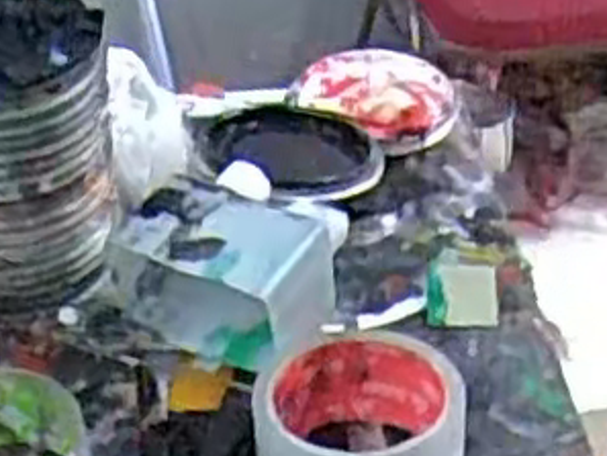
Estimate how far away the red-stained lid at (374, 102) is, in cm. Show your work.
Endpoints: (313, 62), (447, 135)
Actual size ≈ 9.7 cm
Apparent size = √((447 - 313)² + (135 - 62)²) = 153 px
Focal length ≈ 1310 px
Depth = focal length · actual size / apparent size = 1310 · 9.7 / 153 = 83.1 cm
